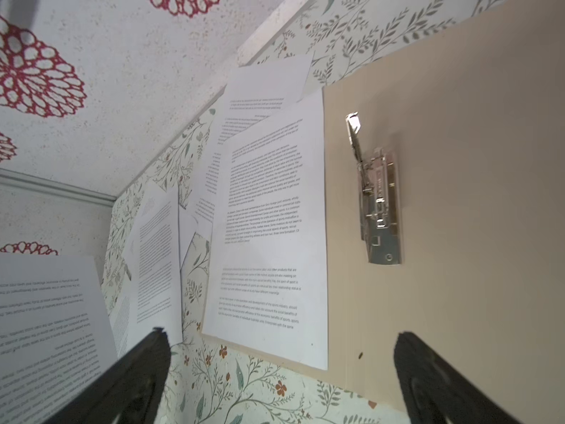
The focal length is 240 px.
Which of left or right would make the claim 'the bare tan folder isn't on the gripper's ___' a lie, judging by the camera view? Answer: Right
Which direction, left or right, would the bare tan folder travel in this view if relocated to the gripper's other side? Answer: Left
